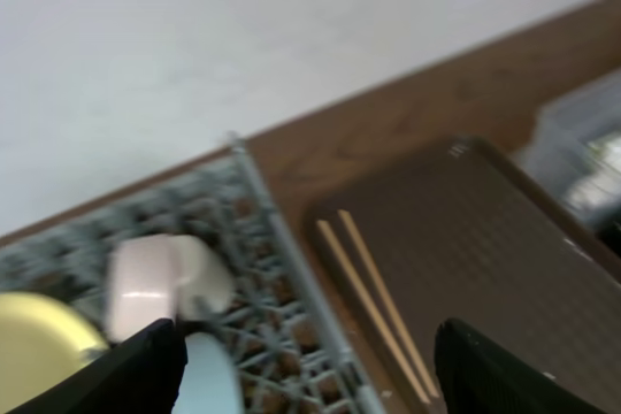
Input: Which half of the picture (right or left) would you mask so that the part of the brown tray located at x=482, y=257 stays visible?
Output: left
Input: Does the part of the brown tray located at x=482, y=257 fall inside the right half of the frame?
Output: yes
